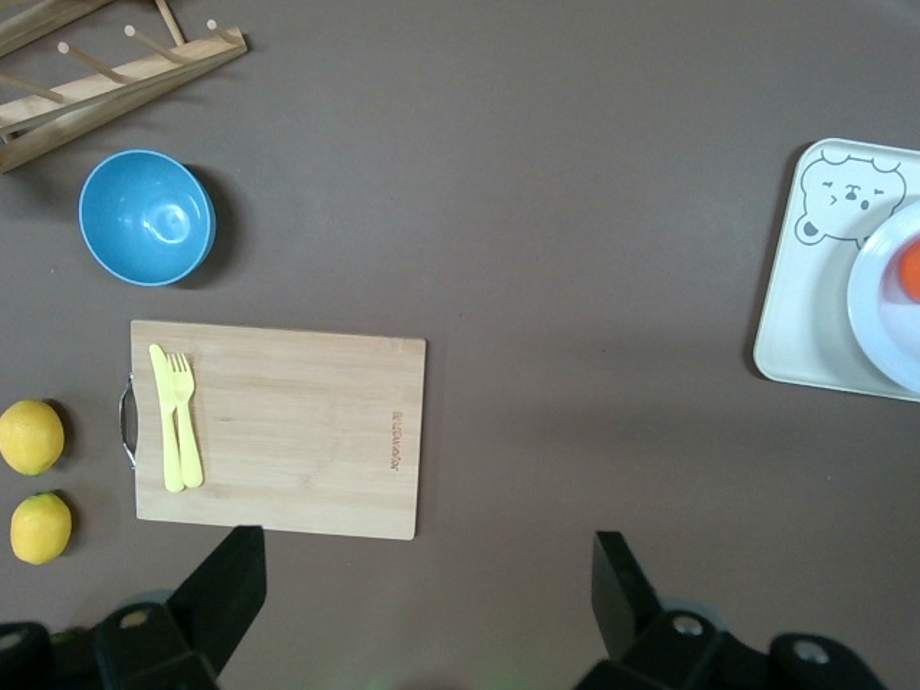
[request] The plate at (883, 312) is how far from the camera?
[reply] 0.620 m
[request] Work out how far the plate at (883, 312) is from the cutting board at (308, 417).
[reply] 0.659 m
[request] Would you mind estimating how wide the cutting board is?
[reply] 0.324 m
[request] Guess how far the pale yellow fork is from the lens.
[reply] 0.623 m
